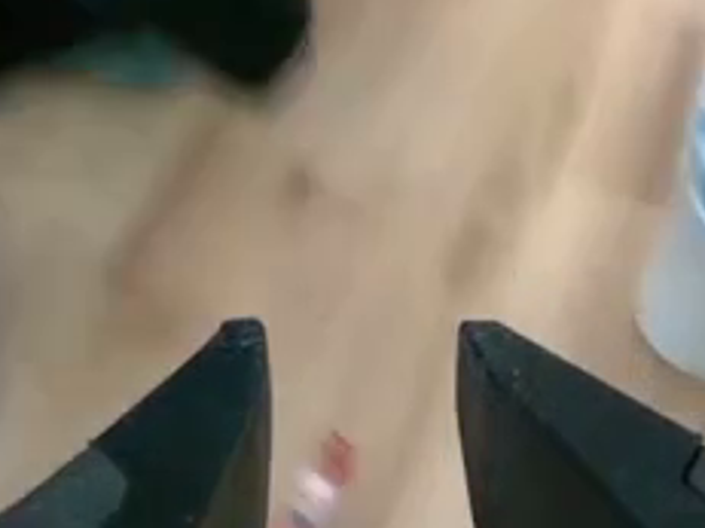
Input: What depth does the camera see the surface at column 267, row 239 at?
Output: Approximately 0.352 m.
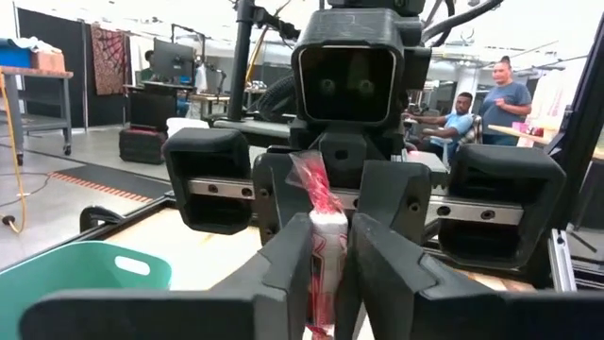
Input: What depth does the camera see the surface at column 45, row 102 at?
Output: Approximately 3.820 m.
